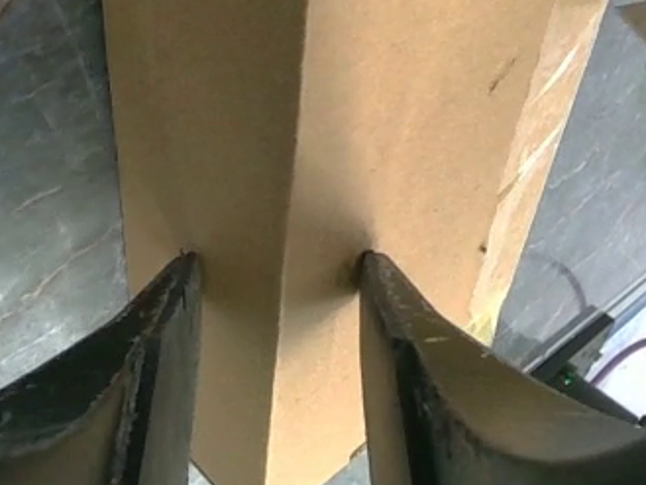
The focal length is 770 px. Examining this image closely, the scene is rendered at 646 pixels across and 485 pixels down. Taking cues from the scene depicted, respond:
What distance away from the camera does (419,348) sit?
0.097m

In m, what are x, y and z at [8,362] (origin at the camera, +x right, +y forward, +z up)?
(-0.068, 0.167, -0.026)

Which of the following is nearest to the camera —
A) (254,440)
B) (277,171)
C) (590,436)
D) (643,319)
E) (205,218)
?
(590,436)

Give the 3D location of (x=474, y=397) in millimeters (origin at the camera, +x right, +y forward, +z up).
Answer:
(15, 82, -16)

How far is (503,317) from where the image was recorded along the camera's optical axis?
429mm

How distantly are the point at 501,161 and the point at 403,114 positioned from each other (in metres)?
0.053

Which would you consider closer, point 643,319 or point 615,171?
point 615,171

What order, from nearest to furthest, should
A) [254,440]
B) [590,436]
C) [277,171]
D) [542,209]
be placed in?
[590,436], [277,171], [254,440], [542,209]

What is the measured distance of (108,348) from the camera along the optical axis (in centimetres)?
9.6

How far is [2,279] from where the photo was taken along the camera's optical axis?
0.152m

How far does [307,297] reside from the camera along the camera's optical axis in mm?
134

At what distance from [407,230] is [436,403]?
0.072 metres

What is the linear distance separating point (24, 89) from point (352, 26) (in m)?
0.064

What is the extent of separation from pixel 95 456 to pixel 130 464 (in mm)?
17

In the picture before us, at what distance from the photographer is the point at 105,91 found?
0.144 metres

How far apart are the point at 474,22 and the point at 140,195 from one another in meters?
0.071

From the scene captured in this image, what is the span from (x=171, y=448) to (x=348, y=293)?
5.2cm

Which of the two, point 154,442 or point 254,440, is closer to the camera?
point 154,442

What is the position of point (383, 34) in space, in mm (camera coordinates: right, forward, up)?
(9, 107, 30)

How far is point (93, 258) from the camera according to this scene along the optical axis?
167mm

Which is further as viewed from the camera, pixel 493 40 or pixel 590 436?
pixel 493 40

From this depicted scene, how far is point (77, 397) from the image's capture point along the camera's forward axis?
0.081 m

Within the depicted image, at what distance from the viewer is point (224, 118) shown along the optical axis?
115mm
